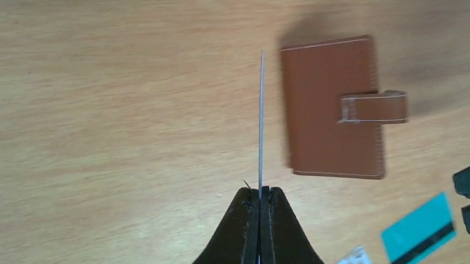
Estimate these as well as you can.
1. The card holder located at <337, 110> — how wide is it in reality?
About 93 mm
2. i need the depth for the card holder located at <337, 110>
About 240 mm
